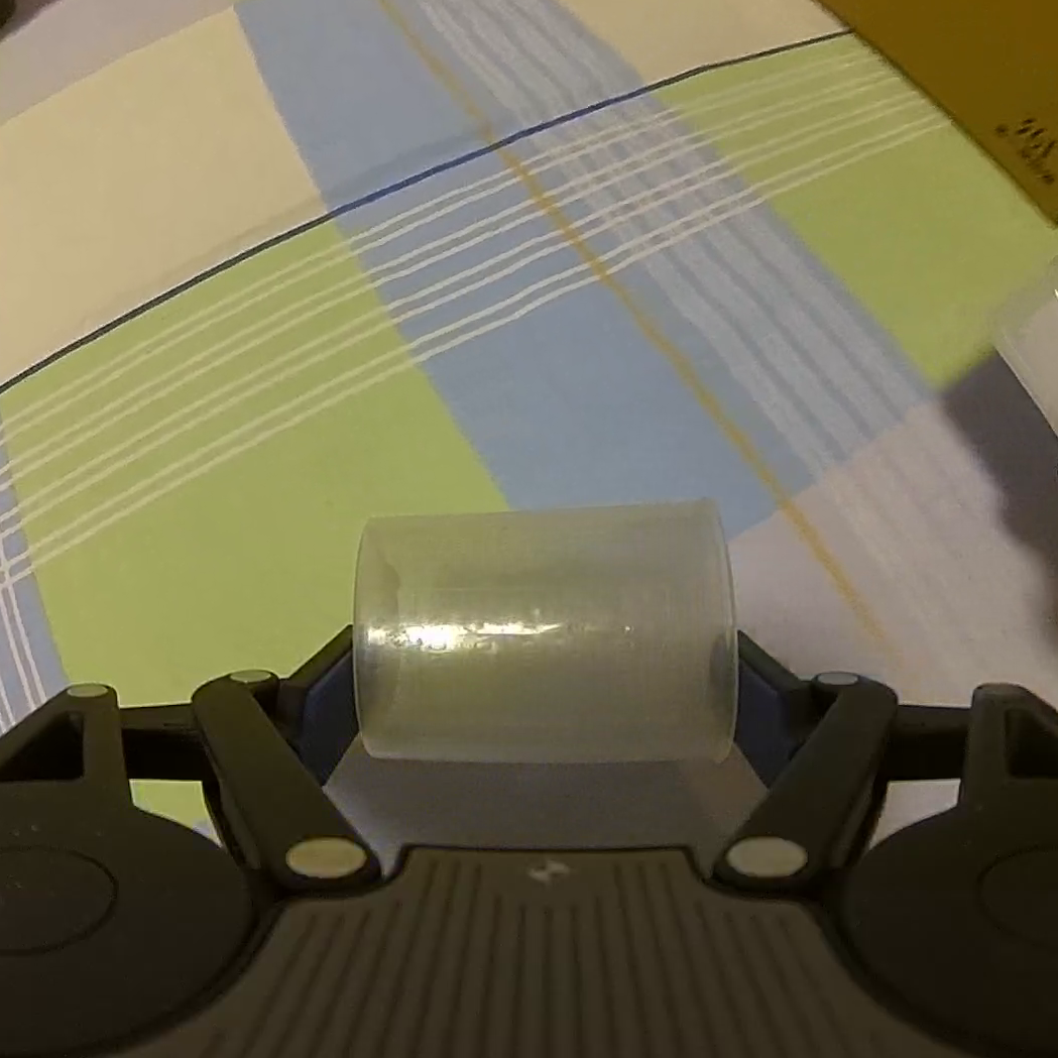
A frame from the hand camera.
Input: checking depth order, the translucent plastic cup @ (545,624) or the cardboard box @ (967,9) nearer the camera? Tell me briefly.
Output: That's the translucent plastic cup.
Input: How wide should I open the fingers to get around the translucent plastic cup @ (545,624) (inches)? Tell me briefly.
Output: Around 1.9 in, I'd say.
Input: Guess the length of the translucent plastic cup @ (545,624). Use inches. Tell me briefly.
Output: 2.7 in end to end.
